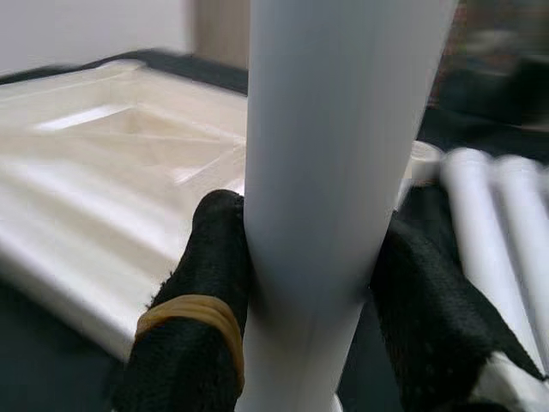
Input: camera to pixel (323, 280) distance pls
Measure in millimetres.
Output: 74 millimetres
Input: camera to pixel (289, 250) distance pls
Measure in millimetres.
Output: 71 millimetres
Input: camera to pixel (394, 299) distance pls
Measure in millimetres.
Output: 73 millimetres
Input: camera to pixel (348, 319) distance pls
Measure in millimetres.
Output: 85 millimetres
